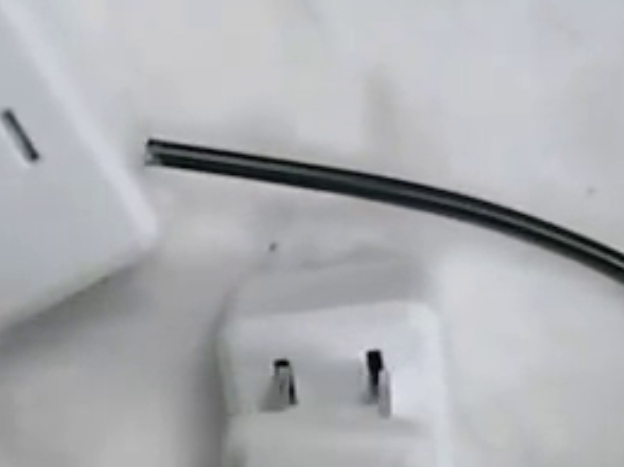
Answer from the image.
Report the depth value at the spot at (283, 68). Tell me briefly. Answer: 5.8 in.
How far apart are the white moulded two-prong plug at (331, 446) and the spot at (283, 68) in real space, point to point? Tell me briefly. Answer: Close to 2.1 in.
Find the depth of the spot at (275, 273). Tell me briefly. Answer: The spot at (275, 273) sits about 6.1 in away.
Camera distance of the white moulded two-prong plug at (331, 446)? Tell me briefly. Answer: Depth: 4.8 in.
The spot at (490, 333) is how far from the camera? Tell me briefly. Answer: 6.2 in, roughly.
